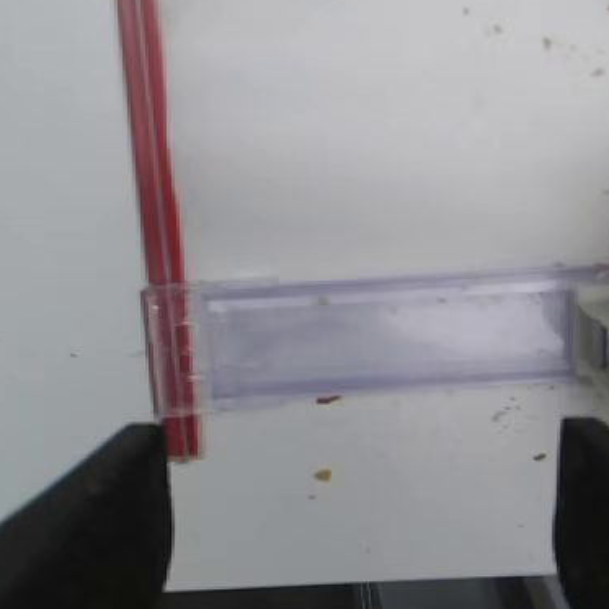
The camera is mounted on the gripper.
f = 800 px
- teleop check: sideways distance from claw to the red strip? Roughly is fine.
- Should be 5 cm to the left.
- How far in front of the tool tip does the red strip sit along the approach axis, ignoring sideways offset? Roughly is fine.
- I'd say 11 cm.
